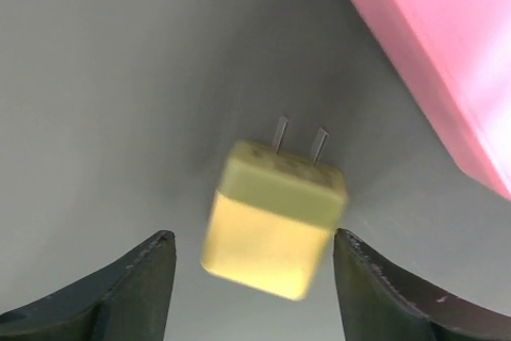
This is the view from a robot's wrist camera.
- aligned with the yellow plug located at (279, 205) within 9 mm?
= no
